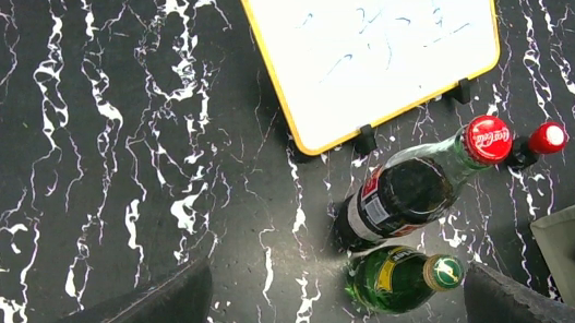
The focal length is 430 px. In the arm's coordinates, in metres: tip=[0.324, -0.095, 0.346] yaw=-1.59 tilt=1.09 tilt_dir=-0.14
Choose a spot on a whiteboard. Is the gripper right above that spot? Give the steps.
Whiteboard: at (367, 32)
Spot straight below the gripper: (271, 293)
Gap right in the image: about 0.084 m
Gap up in the image: about 0.274 m
Image right, in the arm's axes = (cos(yaw), sin(yaw)) = (cos(-1.59), sin(-1.59)) = (-0.019, -1.000)
Image up, in the arm's axes = (-sin(yaw), cos(yaw)) = (1.000, -0.019)
Move = gap right * image right + gap up * image up = 0.084 * (-0.019, -1.000) + 0.274 * (1.000, -0.019) = (0.272, -0.089) m
Target = tip + move = (0.324, -0.095) + (0.272, -0.089) = (0.596, -0.184) m
Length of the move = sqrt(0.272^2 + (-0.089)^2) = 0.286 m
Lined up (within 0.02 m)? 0.286 >= 0.02, so no
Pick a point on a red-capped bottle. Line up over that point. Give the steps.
Red-capped bottle: at (549, 140)
Spot straight below the gripper: (271, 293)
Gap right in the image: about 0.300 m
Gap up in the image: about 0.172 m
Image right, in the arm's axes = (cos(yaw), sin(yaw)) = (cos(-1.59), sin(-1.59)) = (-0.019, -1.000)
Image up, in the arm's axes = (-sin(yaw), cos(yaw)) = (1.000, -0.019)
Move = gap right * image right + gap up * image up = 0.300 * (-0.019, -1.000) + 0.172 * (1.000, -0.019) = (0.166, -0.303) m
Target = tip + move = (0.324, -0.095) + (0.166, -0.303) = (0.490, -0.398) m
Length of the move = sqrt(0.166^2 + (-0.303)^2) = 0.345 m
Lined up to begin with (within 0.02 m)? 0.345 >= 0.02, so no
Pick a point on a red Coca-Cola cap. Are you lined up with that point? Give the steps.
Red Coca-Cola cap: at (488, 135)
Spot straight below the gripper: (271, 293)
Gap right in the image: about 0.092 m
Gap up in the image: about 0.076 m
Image right, in the arm's axes = (cos(yaw), sin(yaw)) = (cos(-1.59), sin(-1.59)) = (-0.019, -1.000)
Image up, in the arm's axes = (-sin(yaw), cos(yaw)) = (1.000, -0.019)
Move = gap right * image right + gap up * image up = 0.092 * (-0.019, -1.000) + 0.076 * (1.000, -0.019) = (0.074, -0.093) m
Target = tip + move = (0.324, -0.095) + (0.074, -0.093) = (0.398, -0.188) m
Length of the move = sqrt(0.074^2 + (-0.093)^2) = 0.119 m
Lined up (within 0.02 m)? 0.119 >= 0.02, so no
